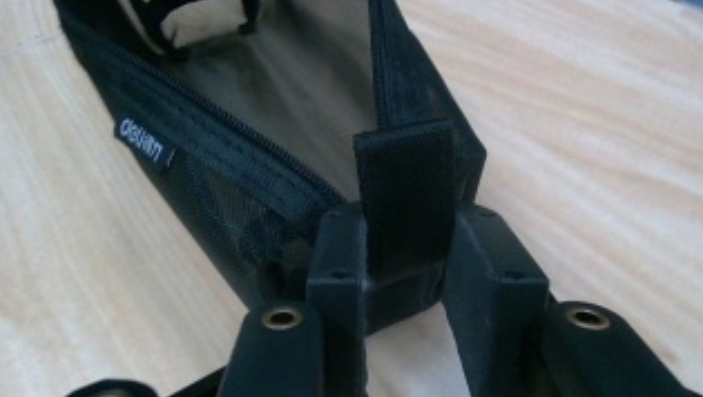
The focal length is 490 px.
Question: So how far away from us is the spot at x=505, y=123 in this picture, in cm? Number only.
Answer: 21.4

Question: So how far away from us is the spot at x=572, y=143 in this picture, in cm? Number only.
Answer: 20.3

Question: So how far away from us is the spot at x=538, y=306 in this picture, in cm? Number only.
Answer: 7.3

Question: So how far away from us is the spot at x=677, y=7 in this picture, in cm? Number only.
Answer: 26.5

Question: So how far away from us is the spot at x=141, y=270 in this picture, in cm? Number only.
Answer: 17.6

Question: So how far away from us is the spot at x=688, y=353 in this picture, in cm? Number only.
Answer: 14.2

